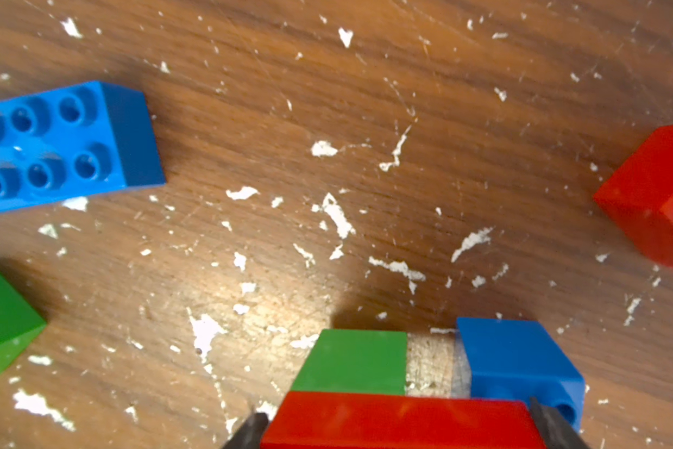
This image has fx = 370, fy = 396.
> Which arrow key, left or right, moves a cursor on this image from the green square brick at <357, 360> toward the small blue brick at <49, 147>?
left
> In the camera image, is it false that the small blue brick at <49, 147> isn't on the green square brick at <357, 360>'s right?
no
